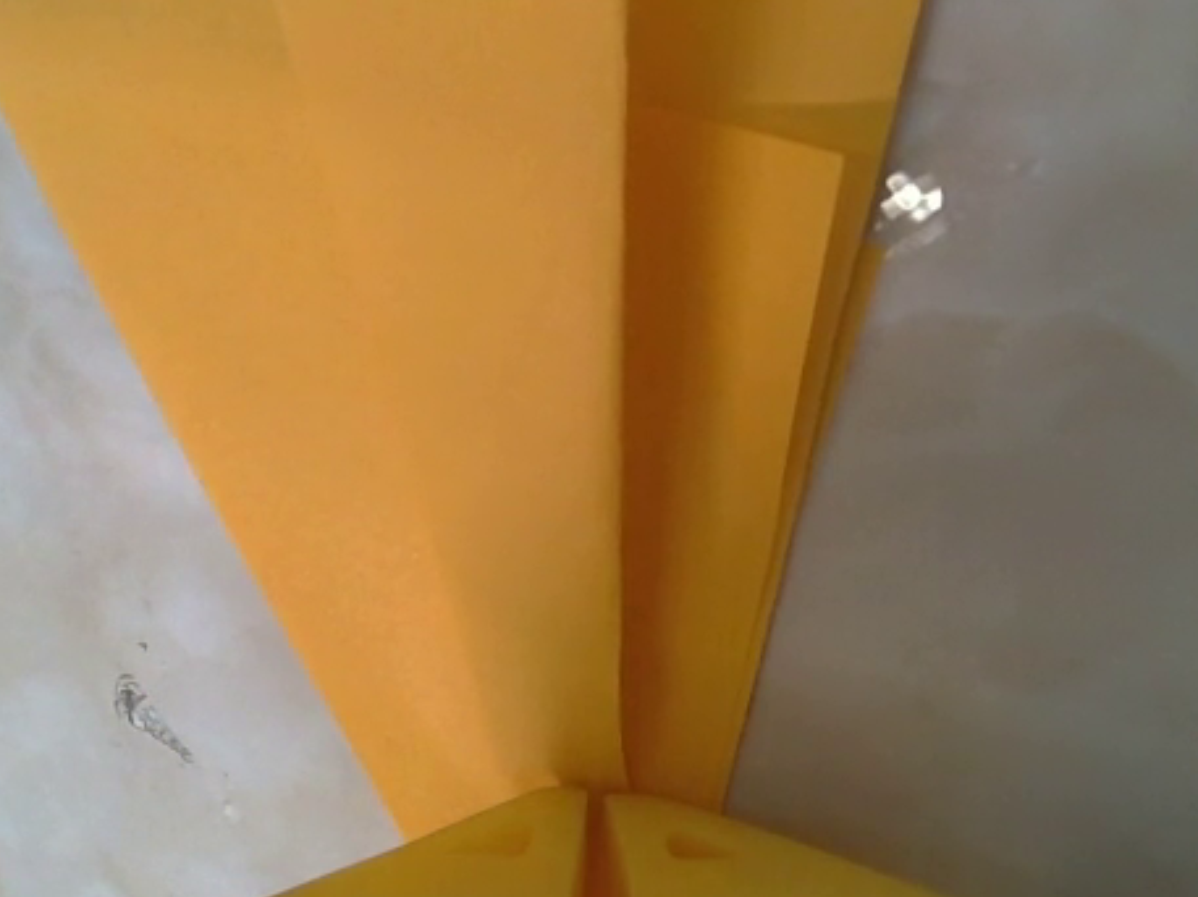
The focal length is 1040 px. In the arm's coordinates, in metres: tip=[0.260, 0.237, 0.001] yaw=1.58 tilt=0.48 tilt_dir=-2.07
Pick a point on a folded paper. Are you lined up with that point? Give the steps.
Folded paper: pixel (418, 334)
Spot straight below the gripper: (611, 838)
Gap right in the image ≈ -0.014 m
Gap up in the image ≈ 0.046 m
Image right, in the arm's axes = (cos(yaw), sin(yaw)) = (cos(1.58), sin(1.58)) = (-0.009, 1.000)
Image up, in the arm's axes = (-sin(yaw), cos(yaw)) = (-1.000, -0.009)
Move = gap right * image right + gap up * image up = -0.014 * (-0.009, 1.000) + 0.046 * (-1.000, -0.009) = (-0.046, -0.014) m
New position = tip + move = (0.260, 0.237) + (-0.046, -0.014) = (0.214, 0.223) m
Distance to move = sqrt((-0.046)^2 + (-0.014)^2) = 0.048 m
Lined up (within 0.02 m)? 0.048 >= 0.02, so no
